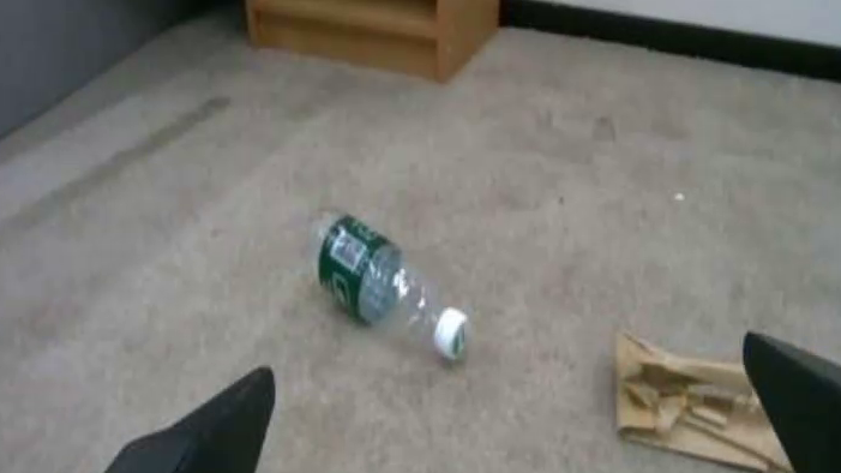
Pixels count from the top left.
(1) Let me know the depth of the bottle. I need it in centimeters. Return JSON.
Solution: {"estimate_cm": 52.8}
(2) how long is the bottle actually, not in the image
I need it in centimeters. Return JSON.
Solution: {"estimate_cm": 16.9}
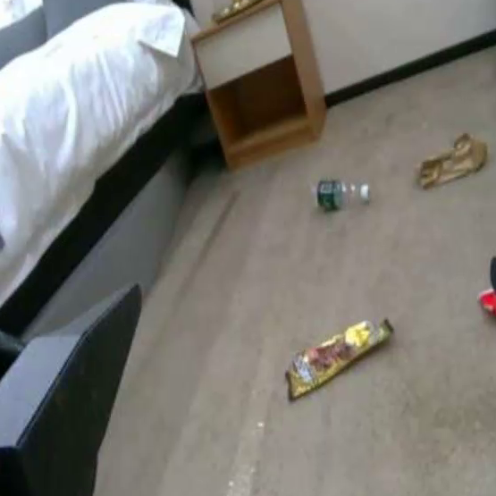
(3) Let me know the depth of the snack wrapper at x=316, y=365. I need it in centimeters. Return JSON.
Solution: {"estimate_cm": 81.9}
(4) how long is the snack wrapper at x=316, y=365 actually, not in the image
I need it in centimeters. Return JSON.
Solution: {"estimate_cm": 20.4}
